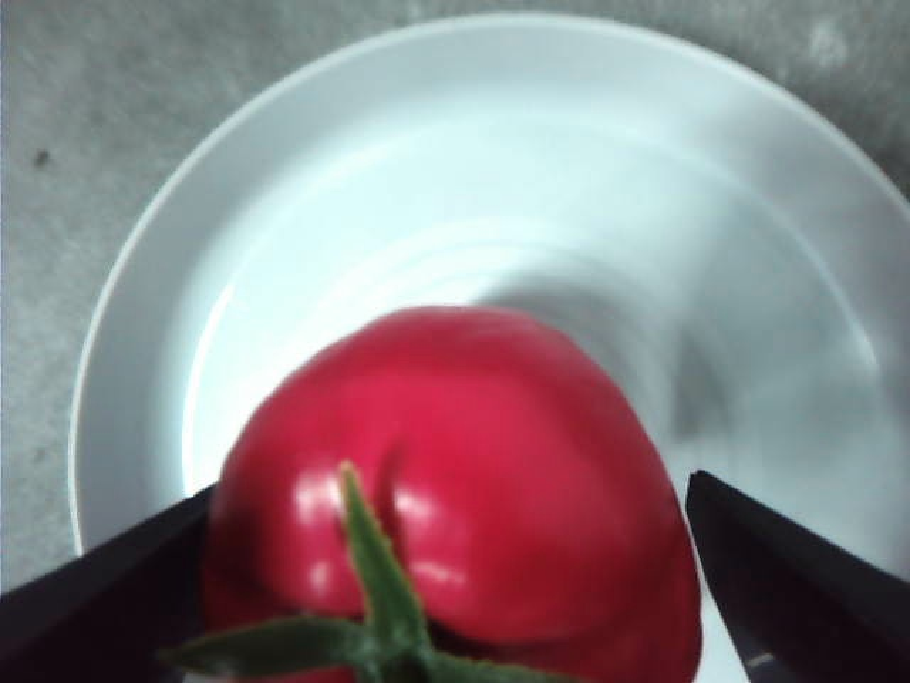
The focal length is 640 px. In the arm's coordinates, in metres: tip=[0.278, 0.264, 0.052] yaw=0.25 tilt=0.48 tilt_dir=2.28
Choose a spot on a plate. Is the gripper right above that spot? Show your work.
Plate: at (141, 356)
Going straight down, the gripper lands at: (471, 493)
Error right in the picture ≈ -0.081 m
Error up in the picture ≈ 0.026 m
Picture right, in the arm's axes = (cos(yaw), sin(yaw)) = (cos(0.25), sin(0.25)) = (0.969, 0.247)
Picture up, in the arm's axes = (-sin(yaw), cos(yaw)) = (-0.247, 0.969)
Move = error right × picture right + error up × picture up = -0.081 × (0.969, 0.247) + 0.026 × (-0.247, 0.969) = (-0.085, 0.005) m
New position = tip + move = (0.278, 0.264) + (-0.085, 0.005) = (0.193, 0.269) m
Distance to move = √((-0.085)² + 0.005²) = 0.085 m
Lined up (within 0.02 m)? 0.085 ≥ 0.02, so no
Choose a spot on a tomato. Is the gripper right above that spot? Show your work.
Tomato: at (455, 470)
Going straight down, the gripper lands at: (471, 493)
Error right in the picture ≈ 0.008 m (measured in the arm's xy plane; from this camera angle, the point appears left of the landing spot)
Error up in the picture ≈ 0.011 m
Picture right, in the arm's axes = (cos(yaw), sin(yaw)) = (cos(0.25), sin(0.25)) = (0.969, 0.247)
Picture up, in the arm's axes = (-sin(yaw), cos(yaw)) = (-0.247, 0.969)
Move = error right × picture right + error up × picture up = 0.008 × (0.969, 0.247) + 0.011 × (-0.247, 0.969) = (0.005, 0.013) m
New position = tip + move = (0.278, 0.264) + (0.005, 0.013) = (0.283, 0.277) m
Distance to move = √(0.005² + 0.013²) = 0.014 m
Lined up (within 0.02 m)? 0.014 < 0.02, so yes
